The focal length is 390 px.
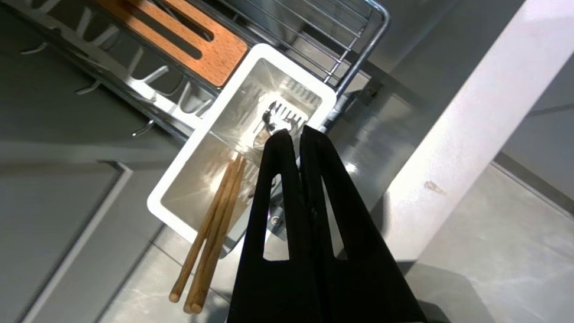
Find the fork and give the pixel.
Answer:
(270, 121)

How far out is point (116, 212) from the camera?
53.4 centimetres

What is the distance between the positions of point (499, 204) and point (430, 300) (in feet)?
0.85

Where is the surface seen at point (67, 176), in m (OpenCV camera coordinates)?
(-0.224, 0.016, 0.377)

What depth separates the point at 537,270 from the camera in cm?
84.5

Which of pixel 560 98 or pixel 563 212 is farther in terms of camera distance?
pixel 563 212

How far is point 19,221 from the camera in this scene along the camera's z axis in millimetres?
343

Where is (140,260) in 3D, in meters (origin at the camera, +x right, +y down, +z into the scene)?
(-0.362, 0.245, 0.924)

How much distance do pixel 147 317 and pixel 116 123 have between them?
25.49 inches

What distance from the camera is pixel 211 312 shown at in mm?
928

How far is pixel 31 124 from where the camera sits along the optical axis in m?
0.34

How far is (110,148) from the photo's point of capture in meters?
0.46

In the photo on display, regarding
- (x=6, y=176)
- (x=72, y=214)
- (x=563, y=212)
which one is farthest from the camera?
(x=563, y=212)

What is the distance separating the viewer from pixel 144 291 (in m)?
0.93

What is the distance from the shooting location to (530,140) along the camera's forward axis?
0.59 meters

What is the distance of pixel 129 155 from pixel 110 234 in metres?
0.15

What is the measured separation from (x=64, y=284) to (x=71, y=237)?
0.12 meters

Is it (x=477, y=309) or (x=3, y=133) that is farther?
(x=477, y=309)
